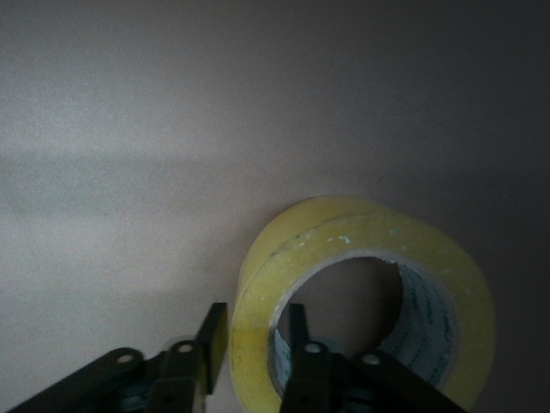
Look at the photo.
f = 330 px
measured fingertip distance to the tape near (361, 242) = 76 millimeters
